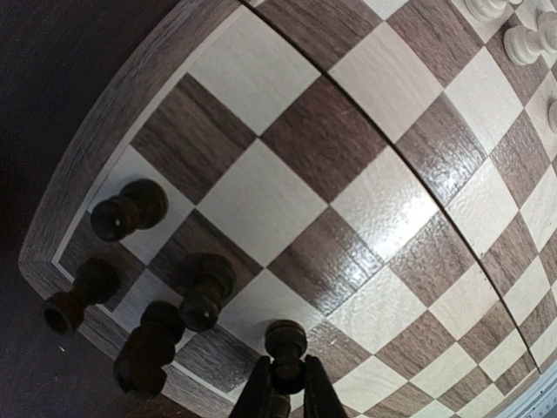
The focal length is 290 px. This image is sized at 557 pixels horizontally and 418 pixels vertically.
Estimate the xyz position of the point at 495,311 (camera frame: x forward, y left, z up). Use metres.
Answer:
(0.109, -0.099, -0.044)

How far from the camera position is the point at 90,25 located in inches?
3.60

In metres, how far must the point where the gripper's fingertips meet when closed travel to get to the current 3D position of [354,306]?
0.033

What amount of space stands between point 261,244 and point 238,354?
4.9cm

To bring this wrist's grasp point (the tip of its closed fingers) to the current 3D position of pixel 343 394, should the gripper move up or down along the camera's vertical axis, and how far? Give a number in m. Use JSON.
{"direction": "down", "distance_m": 0.029}

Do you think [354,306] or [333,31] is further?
[354,306]

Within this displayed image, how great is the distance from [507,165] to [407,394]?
0.116 m

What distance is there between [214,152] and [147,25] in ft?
0.231

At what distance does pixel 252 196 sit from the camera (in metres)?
0.090

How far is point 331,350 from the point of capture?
10.8 cm

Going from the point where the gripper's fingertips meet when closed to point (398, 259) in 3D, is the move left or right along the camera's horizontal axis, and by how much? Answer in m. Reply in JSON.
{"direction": "right", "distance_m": 0.039}

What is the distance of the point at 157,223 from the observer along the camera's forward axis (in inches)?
3.47

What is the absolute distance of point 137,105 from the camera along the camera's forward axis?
80mm

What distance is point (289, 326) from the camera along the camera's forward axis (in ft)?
0.331

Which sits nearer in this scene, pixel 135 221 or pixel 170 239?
pixel 135 221

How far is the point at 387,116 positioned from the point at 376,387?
116 mm

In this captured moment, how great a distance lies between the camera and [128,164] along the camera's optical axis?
0.085m

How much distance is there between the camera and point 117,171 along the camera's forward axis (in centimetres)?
8.5

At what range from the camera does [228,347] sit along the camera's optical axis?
4.16 inches

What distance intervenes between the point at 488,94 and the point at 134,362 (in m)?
0.148

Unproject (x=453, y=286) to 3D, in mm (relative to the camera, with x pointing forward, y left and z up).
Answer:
(104, -68, -28)

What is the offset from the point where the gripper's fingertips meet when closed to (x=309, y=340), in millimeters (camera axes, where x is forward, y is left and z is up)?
(13, -8, 5)

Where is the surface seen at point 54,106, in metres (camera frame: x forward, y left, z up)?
(0.100, 0.108, 0.051)

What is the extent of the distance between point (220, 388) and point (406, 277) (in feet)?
0.301
